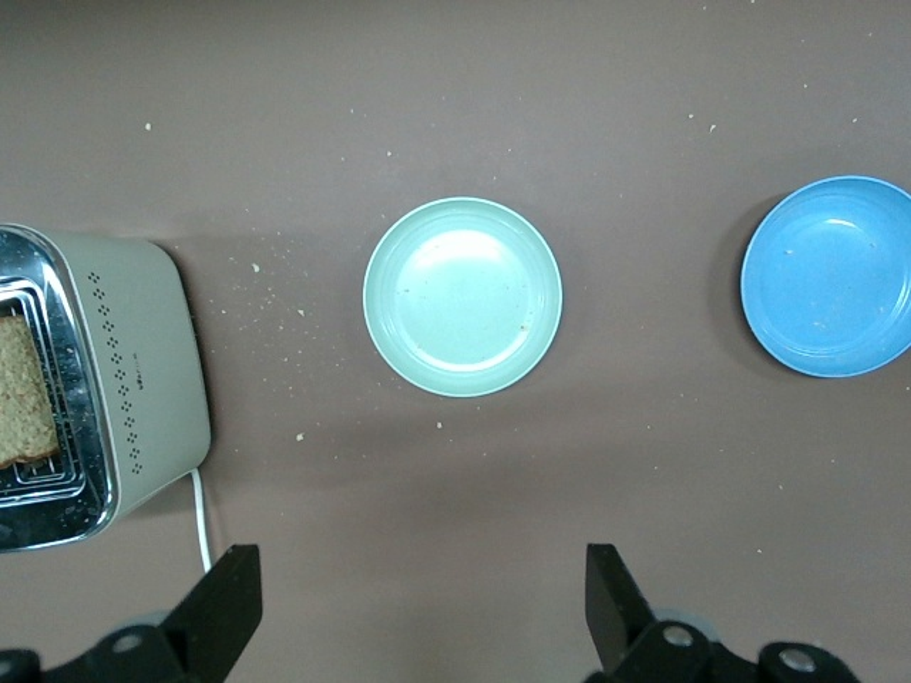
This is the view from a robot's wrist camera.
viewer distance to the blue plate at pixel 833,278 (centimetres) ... 55.8
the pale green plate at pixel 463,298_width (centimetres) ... 20.0
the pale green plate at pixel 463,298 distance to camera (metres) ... 0.566
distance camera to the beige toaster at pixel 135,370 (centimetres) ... 45.9
